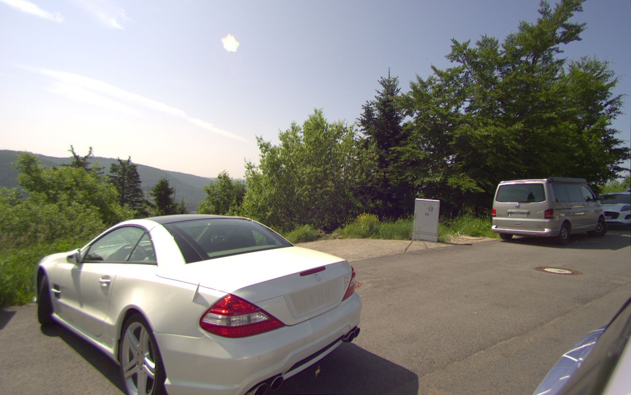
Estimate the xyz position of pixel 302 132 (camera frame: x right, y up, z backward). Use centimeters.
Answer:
(-44, 296, -1633)

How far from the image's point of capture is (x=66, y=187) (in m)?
14.5

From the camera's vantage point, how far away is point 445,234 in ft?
38.9

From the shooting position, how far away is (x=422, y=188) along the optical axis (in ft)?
57.6

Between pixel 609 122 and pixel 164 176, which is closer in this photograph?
pixel 609 122

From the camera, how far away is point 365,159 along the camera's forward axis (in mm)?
15053

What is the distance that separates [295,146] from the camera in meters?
15.2

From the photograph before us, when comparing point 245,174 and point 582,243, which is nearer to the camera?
point 582,243

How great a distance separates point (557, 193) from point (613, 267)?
139 inches

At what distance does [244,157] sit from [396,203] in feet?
30.6

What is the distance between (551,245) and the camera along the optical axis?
955 cm

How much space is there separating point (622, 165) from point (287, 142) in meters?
19.4

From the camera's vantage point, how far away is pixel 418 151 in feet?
51.6

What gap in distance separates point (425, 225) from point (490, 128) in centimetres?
593

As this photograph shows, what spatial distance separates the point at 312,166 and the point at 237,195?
7.61m

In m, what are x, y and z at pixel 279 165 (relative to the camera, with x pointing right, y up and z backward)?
(-1.61, 1.40, -16.70)

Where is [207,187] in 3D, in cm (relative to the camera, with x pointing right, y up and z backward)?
(-918, 50, -2892)

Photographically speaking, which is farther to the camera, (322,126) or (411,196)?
(411,196)

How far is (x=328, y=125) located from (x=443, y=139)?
6302 mm

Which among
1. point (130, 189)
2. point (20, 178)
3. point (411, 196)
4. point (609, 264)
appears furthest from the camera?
point (130, 189)

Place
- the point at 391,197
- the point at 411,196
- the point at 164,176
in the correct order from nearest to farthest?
1. the point at 411,196
2. the point at 391,197
3. the point at 164,176

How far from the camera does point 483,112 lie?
15.9m

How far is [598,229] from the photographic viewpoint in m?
11.4
